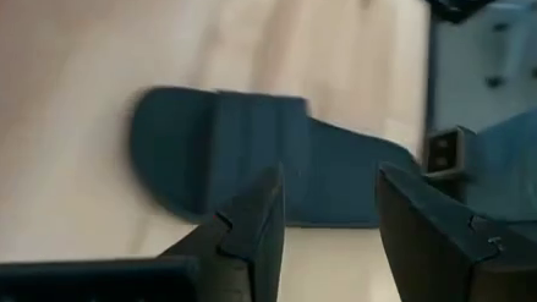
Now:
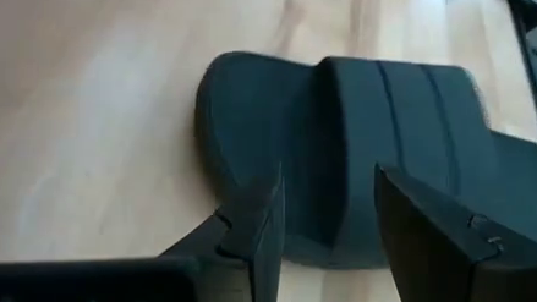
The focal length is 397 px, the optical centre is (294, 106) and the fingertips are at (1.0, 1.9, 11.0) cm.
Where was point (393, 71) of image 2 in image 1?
[254, 103]
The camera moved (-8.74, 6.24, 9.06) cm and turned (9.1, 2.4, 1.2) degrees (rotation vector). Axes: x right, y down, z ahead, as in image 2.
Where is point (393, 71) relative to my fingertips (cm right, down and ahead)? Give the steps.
In image 1: (254, 103)
Lens distortion: small
Without the rotation = (254, 103) rotated by (-9.1, -2.4, -1.2) degrees = (237, 168)
Parallax in x = 237 - 393 = -156 px
Pixels from centre = 237 - 294 = -57 px
Depth = (focal length × move right - pixels from centre × move ahead) / parallax = (397 × (-8.74) - (-57) × 9.06) / (-156) = (-3469.78 - (-516.42)) / (-156) = -2953.36 / (-156) = 18.9 cm
Right of the camera = (x - centre x) × depth / focal length = (393 - 294) × 18.9 / 397 = 4.7 cm
Down from the camera = (y - centre y) × depth / focal length = (71 - 106) × 18.9 / 397 = -1.7 cm
From the fingertips = (right, down, depth) - fingertips = (4.7, -1.7, 18.9) - (1.0, 1.9, 11.0) = (3.7, -3.6, 7.9) cm
Between the fingers? no
